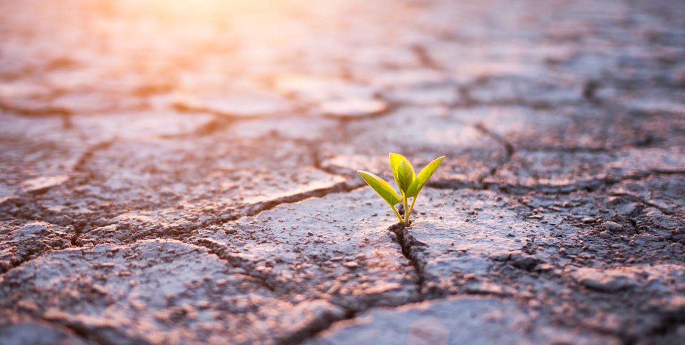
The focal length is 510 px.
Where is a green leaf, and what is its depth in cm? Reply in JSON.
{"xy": [423, 178], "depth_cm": 28.7}
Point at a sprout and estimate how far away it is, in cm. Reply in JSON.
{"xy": [403, 182], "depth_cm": 28.8}
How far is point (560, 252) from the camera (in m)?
0.273
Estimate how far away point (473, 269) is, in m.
0.261
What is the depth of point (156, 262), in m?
0.272
